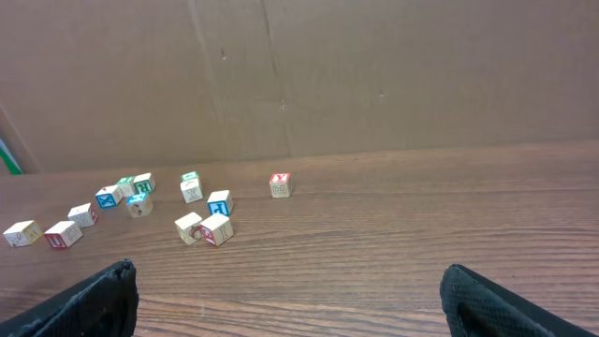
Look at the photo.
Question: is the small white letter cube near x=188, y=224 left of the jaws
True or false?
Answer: True

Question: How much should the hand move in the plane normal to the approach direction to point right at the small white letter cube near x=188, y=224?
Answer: Left 15.4 centimetres, down 17.8 centimetres

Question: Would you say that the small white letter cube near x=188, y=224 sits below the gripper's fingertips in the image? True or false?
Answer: False

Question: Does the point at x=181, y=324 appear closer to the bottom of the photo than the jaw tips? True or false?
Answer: True

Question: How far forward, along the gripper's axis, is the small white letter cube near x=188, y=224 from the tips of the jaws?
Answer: 28.1 centimetres

